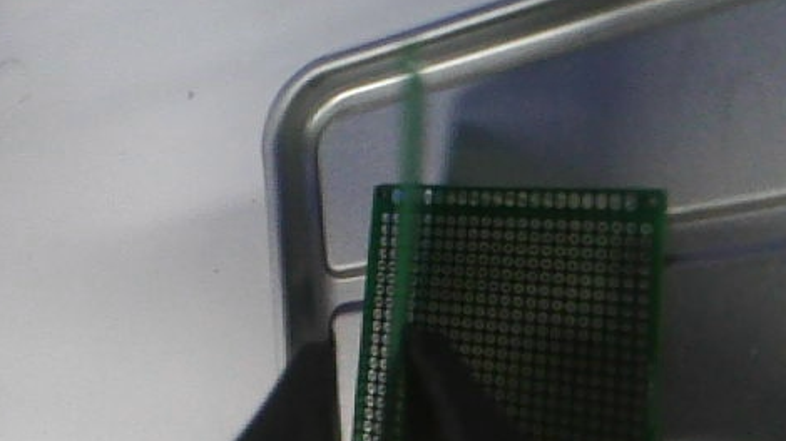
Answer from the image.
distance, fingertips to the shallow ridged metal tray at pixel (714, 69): 3.5 in.
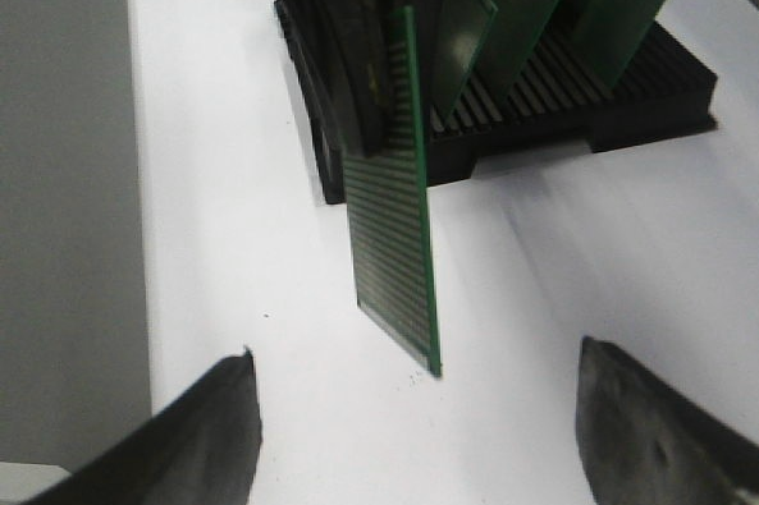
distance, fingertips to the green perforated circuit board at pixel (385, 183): 2.3 in.
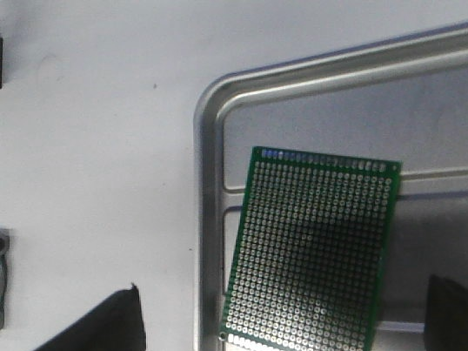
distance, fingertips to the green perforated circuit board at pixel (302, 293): 1.9 in.
